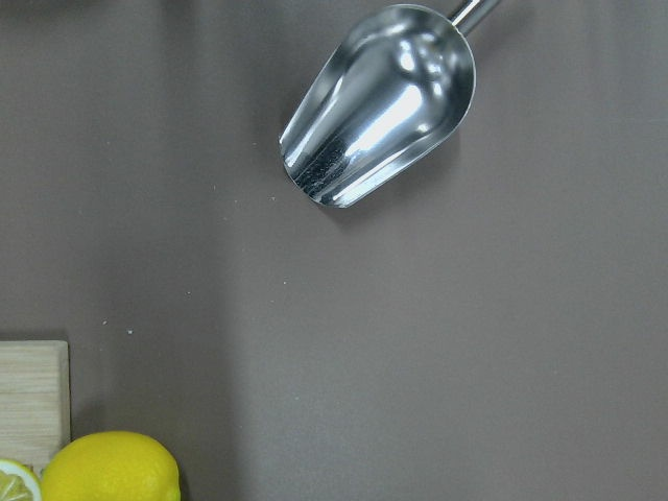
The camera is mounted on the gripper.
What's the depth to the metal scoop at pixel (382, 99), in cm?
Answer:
33.9 cm
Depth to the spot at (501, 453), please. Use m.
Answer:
0.372 m
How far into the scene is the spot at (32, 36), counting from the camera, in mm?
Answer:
349 mm
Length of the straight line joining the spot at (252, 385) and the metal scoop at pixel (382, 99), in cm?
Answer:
22.9 cm
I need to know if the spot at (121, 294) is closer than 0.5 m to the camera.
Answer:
yep
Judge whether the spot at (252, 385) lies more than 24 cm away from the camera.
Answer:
yep
